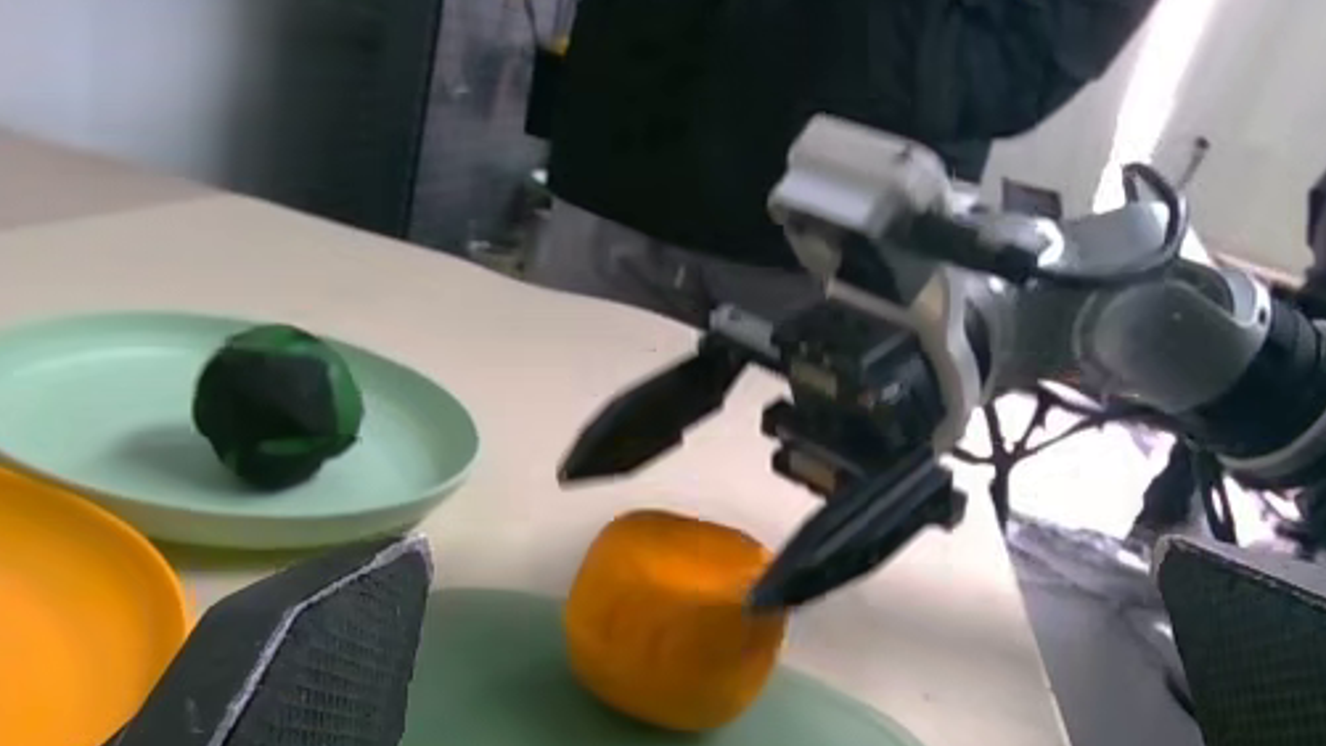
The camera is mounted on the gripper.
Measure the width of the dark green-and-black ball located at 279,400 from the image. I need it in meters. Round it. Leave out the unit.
0.06
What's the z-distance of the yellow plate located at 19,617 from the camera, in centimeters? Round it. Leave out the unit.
29
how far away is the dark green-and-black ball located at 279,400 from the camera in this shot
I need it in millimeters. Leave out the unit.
380
